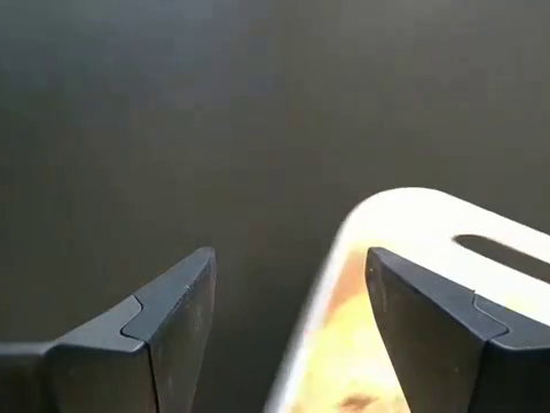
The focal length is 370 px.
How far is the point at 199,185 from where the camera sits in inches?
8.02

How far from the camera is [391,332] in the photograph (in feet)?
0.313

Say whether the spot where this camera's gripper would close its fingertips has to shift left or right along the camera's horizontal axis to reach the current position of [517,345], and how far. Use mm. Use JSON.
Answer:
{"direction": "right", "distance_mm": 30}

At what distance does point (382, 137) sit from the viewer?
0.217 meters

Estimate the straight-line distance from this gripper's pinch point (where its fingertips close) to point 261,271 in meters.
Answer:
0.084

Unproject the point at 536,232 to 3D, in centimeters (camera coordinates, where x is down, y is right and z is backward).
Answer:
(1.4, 14.1, -20.2)

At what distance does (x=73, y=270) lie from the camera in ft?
0.615

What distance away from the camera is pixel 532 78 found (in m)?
0.232

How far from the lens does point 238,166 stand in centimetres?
20.8

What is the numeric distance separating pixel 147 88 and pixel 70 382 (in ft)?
0.696

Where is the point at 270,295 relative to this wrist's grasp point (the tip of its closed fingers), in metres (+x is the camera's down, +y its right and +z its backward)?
(0.026, -0.010, -0.078)

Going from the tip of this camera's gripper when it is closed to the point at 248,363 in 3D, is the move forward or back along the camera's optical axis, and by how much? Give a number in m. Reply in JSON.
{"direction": "forward", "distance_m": 0.069}

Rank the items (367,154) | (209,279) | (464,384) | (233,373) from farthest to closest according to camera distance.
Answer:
1. (367,154)
2. (233,373)
3. (209,279)
4. (464,384)

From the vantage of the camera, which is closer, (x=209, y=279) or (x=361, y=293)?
(x=209, y=279)

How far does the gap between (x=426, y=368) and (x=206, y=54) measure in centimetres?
21.1

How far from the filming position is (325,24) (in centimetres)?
23.9

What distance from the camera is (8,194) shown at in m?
0.198

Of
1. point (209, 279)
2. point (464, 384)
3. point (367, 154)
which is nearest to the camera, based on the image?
point (464, 384)

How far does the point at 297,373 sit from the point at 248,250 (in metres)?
0.064

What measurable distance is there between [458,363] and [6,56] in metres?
0.281

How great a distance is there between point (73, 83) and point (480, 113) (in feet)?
0.804

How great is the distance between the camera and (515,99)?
22.7cm

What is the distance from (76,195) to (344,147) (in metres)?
0.151

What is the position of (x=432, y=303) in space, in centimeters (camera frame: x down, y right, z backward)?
(2.0, 3.2, -7.6)

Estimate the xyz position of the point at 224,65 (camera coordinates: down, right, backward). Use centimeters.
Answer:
(-8.6, -3.1, -22.8)

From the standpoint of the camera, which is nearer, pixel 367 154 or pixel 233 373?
pixel 233 373

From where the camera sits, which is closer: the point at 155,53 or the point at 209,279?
the point at 209,279
